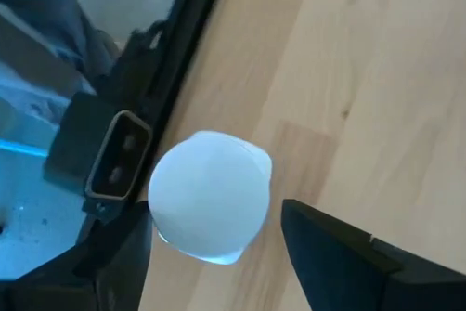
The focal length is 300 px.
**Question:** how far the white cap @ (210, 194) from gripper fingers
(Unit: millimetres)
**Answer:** 14 mm

